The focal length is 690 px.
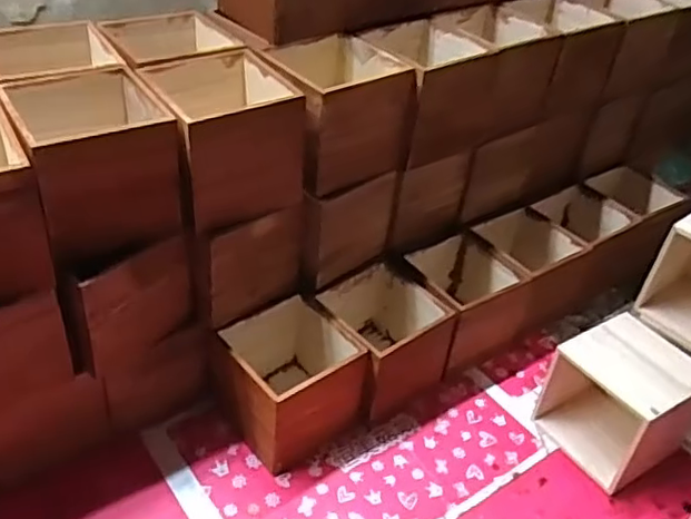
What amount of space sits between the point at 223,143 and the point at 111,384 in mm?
288

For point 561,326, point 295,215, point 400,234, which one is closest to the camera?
point 295,215

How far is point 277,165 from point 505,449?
42.6 cm

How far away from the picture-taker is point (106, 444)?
2.505 ft

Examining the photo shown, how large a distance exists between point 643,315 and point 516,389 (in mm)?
180

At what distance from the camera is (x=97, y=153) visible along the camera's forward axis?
0.590 m

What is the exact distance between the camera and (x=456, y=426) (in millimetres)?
842

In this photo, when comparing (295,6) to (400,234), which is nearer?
(295,6)

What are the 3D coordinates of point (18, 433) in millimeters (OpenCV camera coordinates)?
(-327, 174, 682)

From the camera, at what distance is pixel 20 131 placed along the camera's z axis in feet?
1.859

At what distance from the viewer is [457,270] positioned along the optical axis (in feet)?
3.194

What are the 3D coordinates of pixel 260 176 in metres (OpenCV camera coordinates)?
(-0.085, -0.083, 0.693)

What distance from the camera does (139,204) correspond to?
0.633 metres

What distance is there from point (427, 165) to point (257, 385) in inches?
13.24

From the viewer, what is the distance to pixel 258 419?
0.737 m

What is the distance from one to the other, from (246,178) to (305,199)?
0.089 meters

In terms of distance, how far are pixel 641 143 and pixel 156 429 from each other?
854 mm

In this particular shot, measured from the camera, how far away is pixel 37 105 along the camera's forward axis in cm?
63.2

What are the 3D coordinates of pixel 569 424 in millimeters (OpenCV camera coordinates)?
(267, 198, 835)

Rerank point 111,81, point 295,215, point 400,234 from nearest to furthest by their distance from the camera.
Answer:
point 111,81, point 295,215, point 400,234

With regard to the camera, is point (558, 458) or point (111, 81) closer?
point (111, 81)

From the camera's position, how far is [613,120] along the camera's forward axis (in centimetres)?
103.8

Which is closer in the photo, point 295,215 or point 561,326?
point 295,215
